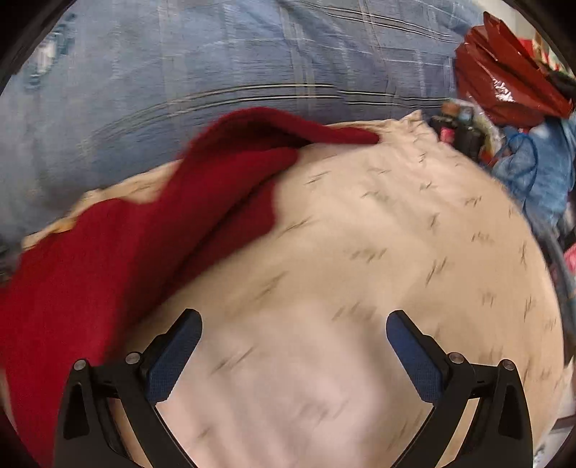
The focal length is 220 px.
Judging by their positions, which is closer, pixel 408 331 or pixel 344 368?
pixel 408 331

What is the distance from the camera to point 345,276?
0.475ft

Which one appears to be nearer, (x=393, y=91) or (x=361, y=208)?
(x=361, y=208)

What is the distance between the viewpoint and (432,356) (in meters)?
0.066

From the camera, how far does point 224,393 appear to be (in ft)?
0.340

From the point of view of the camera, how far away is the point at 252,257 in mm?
156

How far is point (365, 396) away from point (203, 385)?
9.5cm

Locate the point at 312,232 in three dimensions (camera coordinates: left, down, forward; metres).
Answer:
(-0.015, -0.011, 0.167)

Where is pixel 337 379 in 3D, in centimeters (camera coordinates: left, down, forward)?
(-2.6, 7.5, 10.8)

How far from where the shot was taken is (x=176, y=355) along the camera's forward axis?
7.8 cm

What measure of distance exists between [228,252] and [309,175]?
0.107 m

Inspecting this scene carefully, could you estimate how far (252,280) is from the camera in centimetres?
14.6

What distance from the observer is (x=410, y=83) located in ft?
0.832

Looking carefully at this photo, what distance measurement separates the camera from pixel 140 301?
0.388 ft

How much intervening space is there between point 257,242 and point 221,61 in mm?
232

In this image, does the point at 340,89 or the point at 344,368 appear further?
the point at 340,89

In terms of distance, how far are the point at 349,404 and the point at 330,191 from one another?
0.165 metres

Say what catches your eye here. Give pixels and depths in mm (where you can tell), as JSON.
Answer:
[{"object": "red bag", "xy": [504, 72]}, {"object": "bare sheet", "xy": [360, 270], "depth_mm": 147}]
